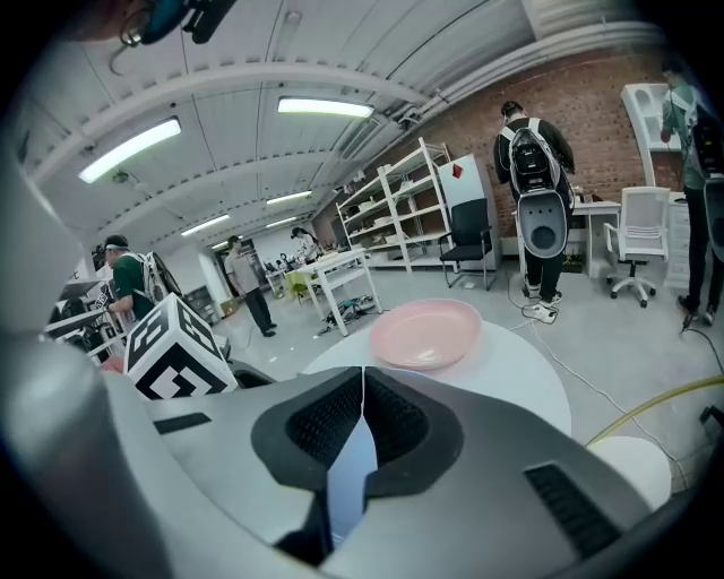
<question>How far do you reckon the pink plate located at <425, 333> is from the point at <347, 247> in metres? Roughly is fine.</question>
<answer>around 4.8 m</answer>
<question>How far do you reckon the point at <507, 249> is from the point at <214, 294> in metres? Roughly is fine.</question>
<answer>around 7.1 m</answer>
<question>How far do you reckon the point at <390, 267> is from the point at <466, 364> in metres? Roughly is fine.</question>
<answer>around 3.6 m</answer>
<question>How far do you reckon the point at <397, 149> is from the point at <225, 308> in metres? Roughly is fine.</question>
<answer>around 6.3 m</answer>
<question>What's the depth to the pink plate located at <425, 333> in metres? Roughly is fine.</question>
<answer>around 0.4 m</answer>
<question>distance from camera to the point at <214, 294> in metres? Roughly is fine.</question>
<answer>around 4.3 m</answer>
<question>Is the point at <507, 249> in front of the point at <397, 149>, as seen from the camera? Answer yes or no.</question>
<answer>yes</answer>
